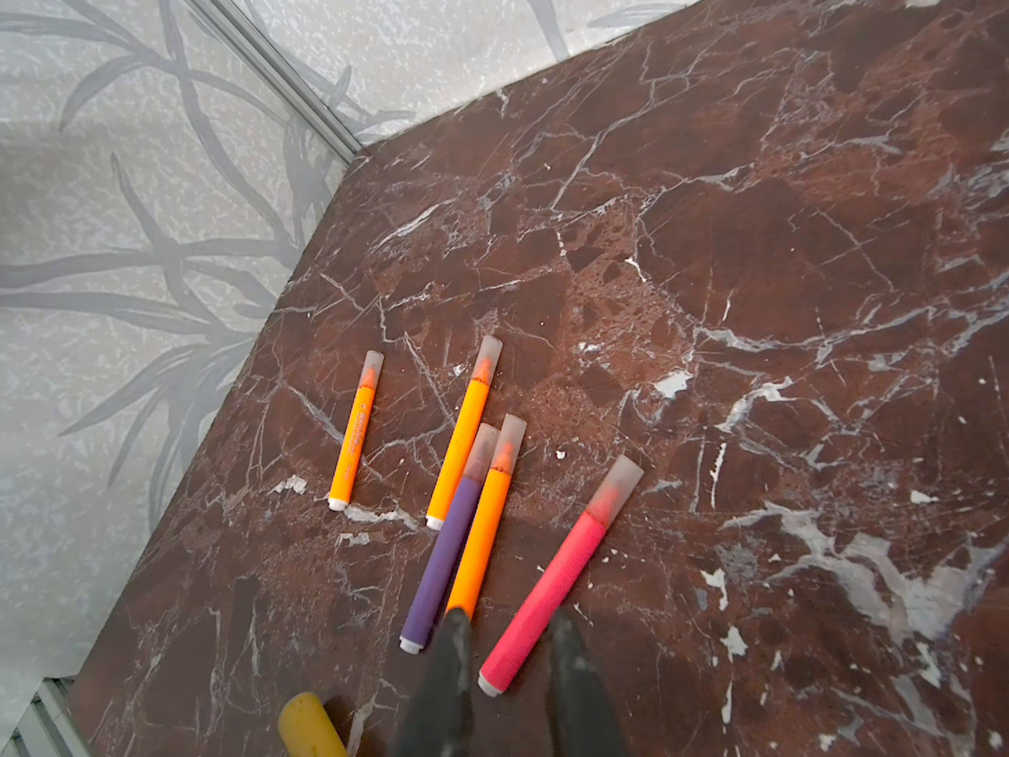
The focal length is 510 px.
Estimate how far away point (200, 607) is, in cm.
44.2
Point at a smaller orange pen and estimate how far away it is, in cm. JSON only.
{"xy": [513, 431], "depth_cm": 32.9}
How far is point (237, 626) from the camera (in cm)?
40.4
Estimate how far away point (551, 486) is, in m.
0.306
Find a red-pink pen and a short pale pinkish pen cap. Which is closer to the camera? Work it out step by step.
Red-pink pen: at (492, 678), depth ~ 7.4 cm
Short pale pinkish pen cap: at (627, 472), depth ~ 27.3 cm
Comparison: 7.4 < 27.3
Closer to the camera: red-pink pen
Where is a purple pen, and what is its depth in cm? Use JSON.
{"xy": [417, 628], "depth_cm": 29.6}
